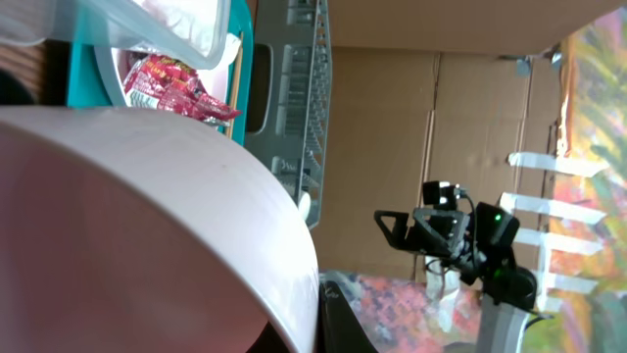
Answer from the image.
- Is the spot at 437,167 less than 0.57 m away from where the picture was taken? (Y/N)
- N
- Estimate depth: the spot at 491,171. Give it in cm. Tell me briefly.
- In this image, the depth of the spot at 491,171 is roughly 107.4 cm.
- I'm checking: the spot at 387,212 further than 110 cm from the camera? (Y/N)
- N
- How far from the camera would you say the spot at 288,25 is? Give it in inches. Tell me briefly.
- The z-distance from the camera to the spot at 288,25 is 20.8 in.
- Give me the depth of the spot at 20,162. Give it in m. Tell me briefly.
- In camera coordinates, the spot at 20,162 has a depth of 0.088 m.
